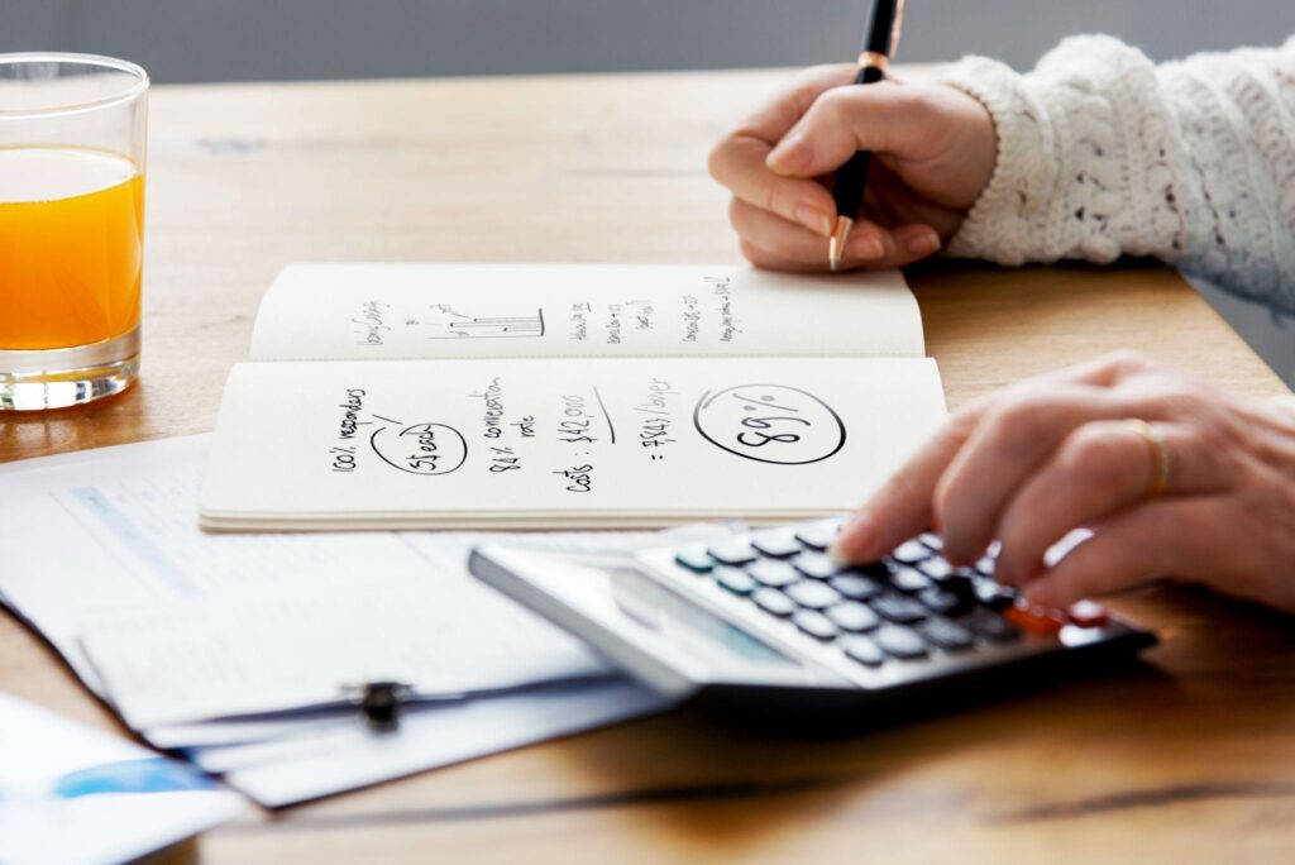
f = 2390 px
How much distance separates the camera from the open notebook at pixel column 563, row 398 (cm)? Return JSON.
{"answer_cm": 73.0}
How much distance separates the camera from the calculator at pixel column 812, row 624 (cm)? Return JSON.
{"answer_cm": 57.7}
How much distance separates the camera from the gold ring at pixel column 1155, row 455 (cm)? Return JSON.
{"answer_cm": 59.2}
